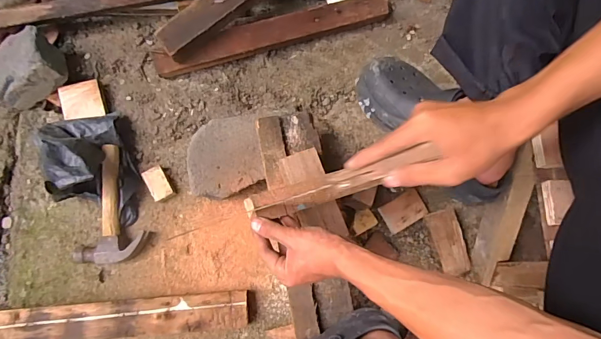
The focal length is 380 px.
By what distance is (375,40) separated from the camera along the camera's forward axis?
32.02 inches

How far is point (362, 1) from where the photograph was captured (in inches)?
30.63

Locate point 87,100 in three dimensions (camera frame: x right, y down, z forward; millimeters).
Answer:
(-416, -135, 735)

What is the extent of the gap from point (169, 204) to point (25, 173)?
29.1 centimetres

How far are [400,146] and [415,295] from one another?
13.8 cm

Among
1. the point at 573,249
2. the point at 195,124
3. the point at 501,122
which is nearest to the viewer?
the point at 501,122

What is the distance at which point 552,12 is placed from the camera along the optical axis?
1.317ft

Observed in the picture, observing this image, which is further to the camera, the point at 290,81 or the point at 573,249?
the point at 290,81

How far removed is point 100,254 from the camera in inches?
25.81

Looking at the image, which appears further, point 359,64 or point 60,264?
point 359,64

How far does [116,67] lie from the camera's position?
2.536 feet

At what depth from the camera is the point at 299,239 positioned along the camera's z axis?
1.468ft

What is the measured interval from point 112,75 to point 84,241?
1.091 ft

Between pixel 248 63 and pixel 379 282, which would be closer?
pixel 379 282

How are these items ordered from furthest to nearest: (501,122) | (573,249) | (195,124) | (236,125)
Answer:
(195,124)
(236,125)
(573,249)
(501,122)

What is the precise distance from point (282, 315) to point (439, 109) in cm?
48.2

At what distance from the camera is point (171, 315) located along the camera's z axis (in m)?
0.62

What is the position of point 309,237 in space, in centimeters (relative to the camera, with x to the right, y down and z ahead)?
(1.1, 8.1, 44.5)

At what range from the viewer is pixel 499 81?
1.507 feet

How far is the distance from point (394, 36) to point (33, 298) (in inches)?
33.94

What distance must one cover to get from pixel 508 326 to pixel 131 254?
0.59m

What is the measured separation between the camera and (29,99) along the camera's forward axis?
28.53 inches

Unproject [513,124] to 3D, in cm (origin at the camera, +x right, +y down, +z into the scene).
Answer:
(18.1, -3.8, 32.1)
